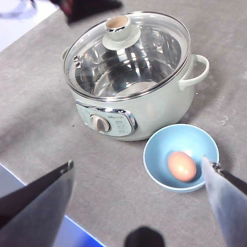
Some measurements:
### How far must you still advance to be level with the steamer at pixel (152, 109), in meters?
about 0.254 m

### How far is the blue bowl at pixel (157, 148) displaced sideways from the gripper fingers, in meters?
right by 0.031 m

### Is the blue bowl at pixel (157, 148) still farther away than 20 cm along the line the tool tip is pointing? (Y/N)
Y

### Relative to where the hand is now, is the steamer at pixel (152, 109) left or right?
right

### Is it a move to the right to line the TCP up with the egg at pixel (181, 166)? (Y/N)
Y

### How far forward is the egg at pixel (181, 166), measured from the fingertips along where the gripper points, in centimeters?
about 21.2 cm

